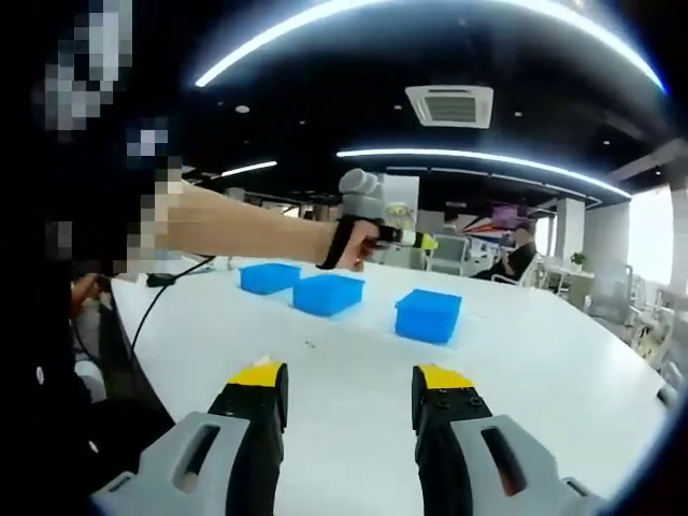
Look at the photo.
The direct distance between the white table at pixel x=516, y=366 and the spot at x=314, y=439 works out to 33.3 cm.
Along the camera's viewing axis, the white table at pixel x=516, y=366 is 27.2 cm out.
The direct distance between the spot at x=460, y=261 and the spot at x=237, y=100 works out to 373.8 cm.
